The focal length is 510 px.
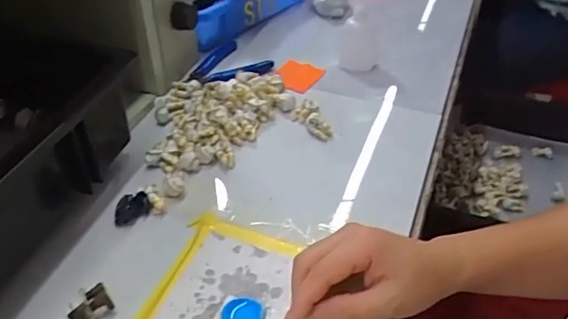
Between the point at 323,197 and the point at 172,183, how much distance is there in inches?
6.95

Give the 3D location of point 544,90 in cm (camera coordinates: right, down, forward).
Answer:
(58.2, -15.5, 114.5)

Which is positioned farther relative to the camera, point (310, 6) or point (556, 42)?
point (556, 42)

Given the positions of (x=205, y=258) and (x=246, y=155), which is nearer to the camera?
(x=205, y=258)

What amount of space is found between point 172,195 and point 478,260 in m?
0.265

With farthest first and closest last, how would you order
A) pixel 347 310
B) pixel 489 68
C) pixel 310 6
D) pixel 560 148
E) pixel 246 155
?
1. pixel 489 68
2. pixel 560 148
3. pixel 310 6
4. pixel 246 155
5. pixel 347 310

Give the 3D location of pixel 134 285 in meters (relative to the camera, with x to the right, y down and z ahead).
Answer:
(-0.132, 0.111, 0.455)

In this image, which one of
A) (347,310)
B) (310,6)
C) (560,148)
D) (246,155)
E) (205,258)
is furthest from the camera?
(560,148)

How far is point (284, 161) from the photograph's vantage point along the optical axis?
0.531m

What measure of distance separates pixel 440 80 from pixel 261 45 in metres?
0.250

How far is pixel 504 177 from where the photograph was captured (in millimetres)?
823

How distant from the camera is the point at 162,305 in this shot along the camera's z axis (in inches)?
14.97

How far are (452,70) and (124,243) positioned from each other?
0.445 meters

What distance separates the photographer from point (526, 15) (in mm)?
1099

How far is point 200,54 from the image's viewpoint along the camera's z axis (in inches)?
27.10

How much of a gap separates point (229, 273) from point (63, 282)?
0.149m

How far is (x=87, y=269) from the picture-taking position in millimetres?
443

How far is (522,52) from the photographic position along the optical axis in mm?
1083

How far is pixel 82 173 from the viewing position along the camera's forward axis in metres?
0.435

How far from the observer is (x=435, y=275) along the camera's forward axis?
355 mm

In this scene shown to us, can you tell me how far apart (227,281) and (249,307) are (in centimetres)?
3.3

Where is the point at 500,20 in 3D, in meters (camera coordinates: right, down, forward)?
(0.457, -0.294, 1.080)
